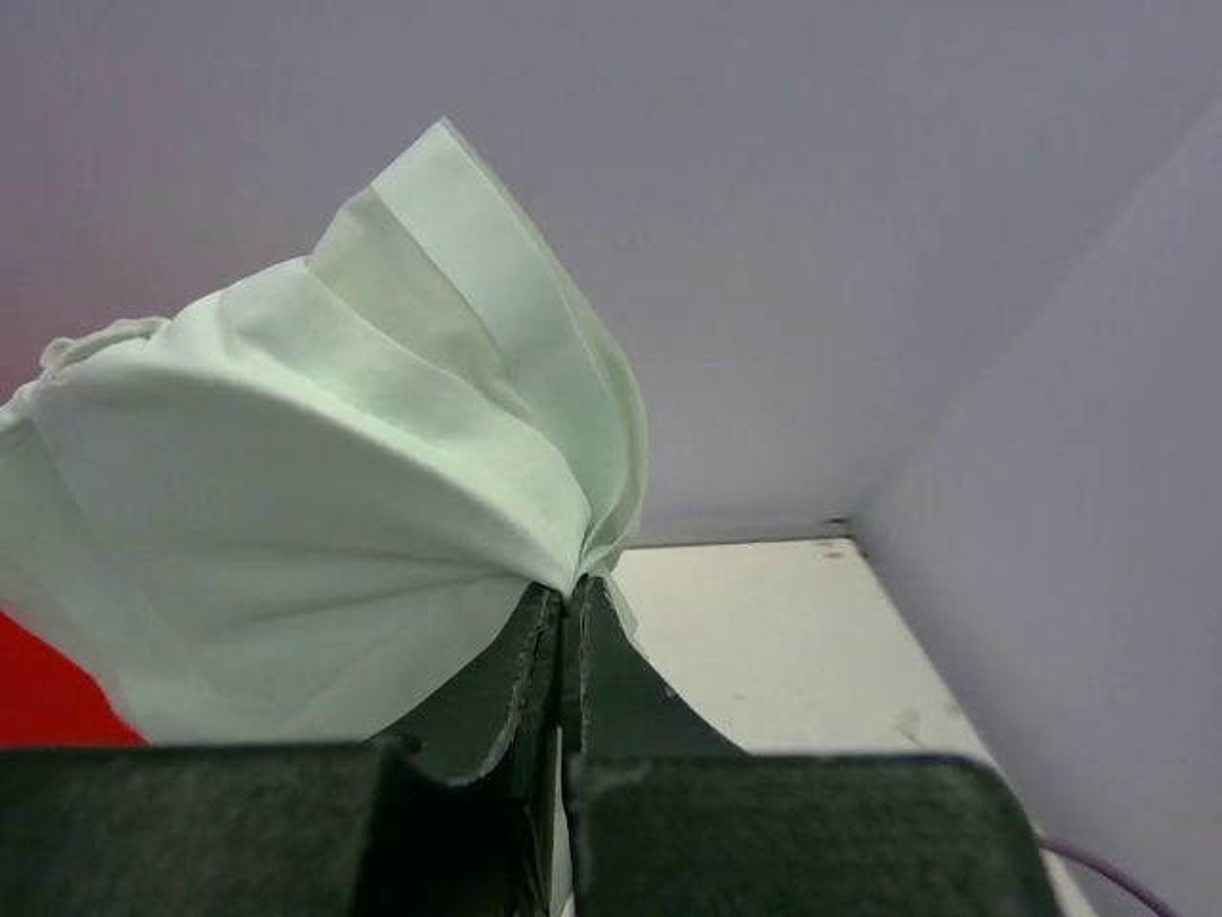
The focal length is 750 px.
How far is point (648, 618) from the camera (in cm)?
77.0
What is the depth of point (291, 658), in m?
0.152
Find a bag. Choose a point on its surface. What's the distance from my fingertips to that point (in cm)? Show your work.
Where the fingertips would meet: pixel (582, 587), depth ~ 14.8 cm
Bag: pixel (291, 495), depth ~ 14.6 cm
Forward = object depth - fingertip depth = 14.6 - 14.8 = -0.2 cm
Right of the fingertips ~ -5.7 cm
Down from the fingertips ~ -1.8 cm
Straight-line distance = sqrt(forward**2 + right**2 + down**2) = sqrt((-0.2)**2 + (-5.7)**2 + (-1.8)**2) = 6.0 cm
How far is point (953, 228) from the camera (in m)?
0.690
